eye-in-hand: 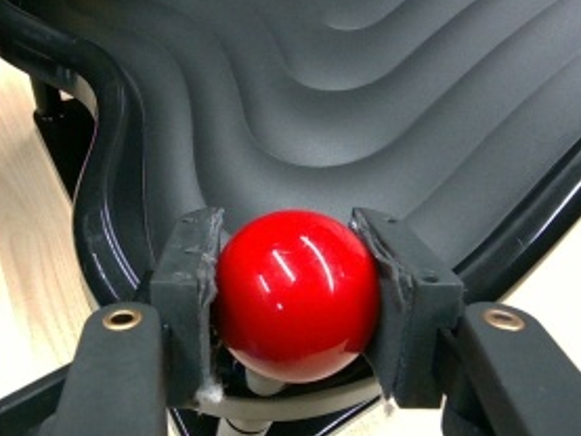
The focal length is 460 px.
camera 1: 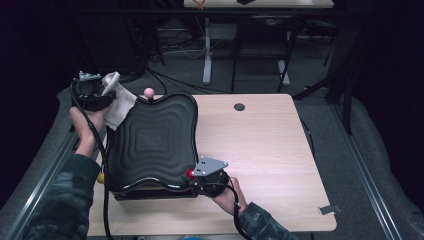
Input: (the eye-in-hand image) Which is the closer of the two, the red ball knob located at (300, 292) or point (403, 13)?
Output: red ball knob located at (300, 292)
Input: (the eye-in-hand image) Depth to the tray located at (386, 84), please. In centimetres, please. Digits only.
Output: 17.8
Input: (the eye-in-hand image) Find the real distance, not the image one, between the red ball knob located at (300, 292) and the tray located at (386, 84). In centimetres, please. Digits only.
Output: 12.5
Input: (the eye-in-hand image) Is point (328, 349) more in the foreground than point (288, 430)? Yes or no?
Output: yes
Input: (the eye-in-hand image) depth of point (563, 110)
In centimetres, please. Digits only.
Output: 15.2
